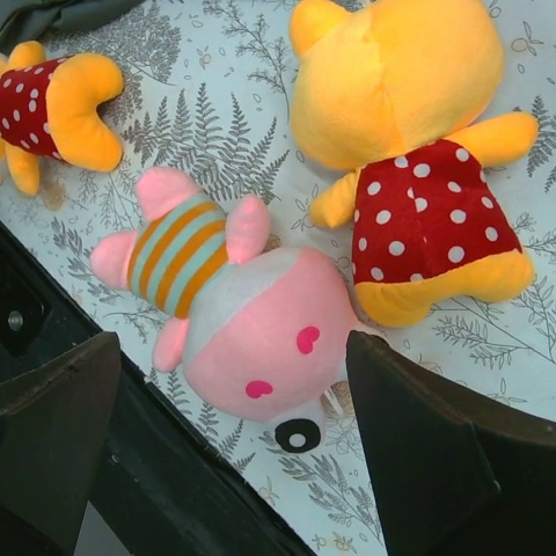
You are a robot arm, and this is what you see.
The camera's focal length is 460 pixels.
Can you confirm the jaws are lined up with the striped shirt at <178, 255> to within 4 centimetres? no
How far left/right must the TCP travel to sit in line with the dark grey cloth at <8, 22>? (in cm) left by 20.9 centimetres
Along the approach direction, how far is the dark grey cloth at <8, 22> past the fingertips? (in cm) 36.5 centimetres
